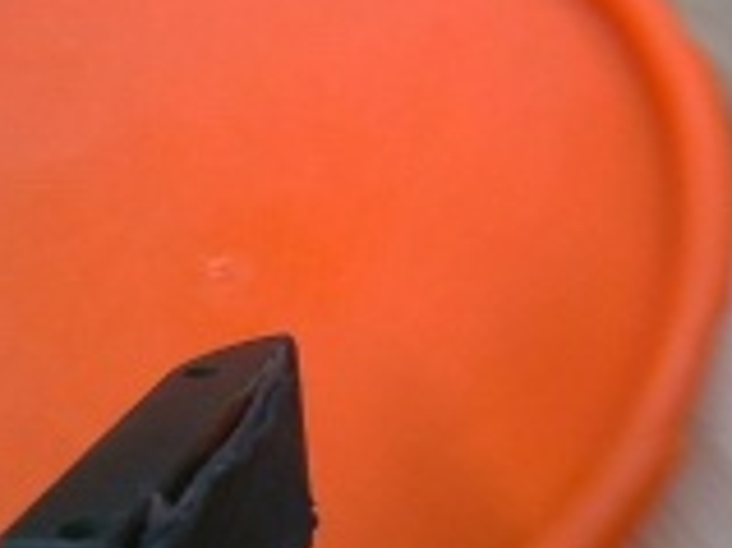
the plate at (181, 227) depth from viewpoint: 15 cm
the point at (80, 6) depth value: 18 cm
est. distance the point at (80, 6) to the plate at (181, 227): 5 cm
